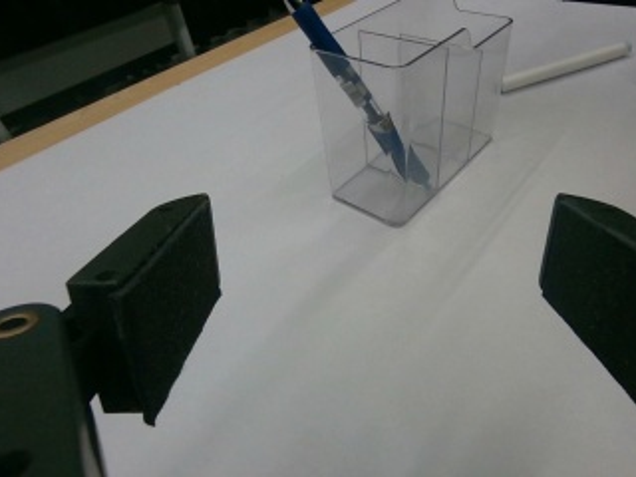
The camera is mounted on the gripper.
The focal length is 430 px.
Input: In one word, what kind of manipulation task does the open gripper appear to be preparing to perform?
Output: Grasping
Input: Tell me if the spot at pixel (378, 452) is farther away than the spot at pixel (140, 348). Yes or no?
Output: Yes.
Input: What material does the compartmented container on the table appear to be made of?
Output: It appears to be made of clear plastic.
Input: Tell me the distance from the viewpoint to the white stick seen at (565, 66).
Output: Approx. 14.6in.
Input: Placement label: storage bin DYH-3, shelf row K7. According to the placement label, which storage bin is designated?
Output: Storage bin DYH-3
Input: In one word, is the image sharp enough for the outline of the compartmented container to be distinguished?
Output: Yes
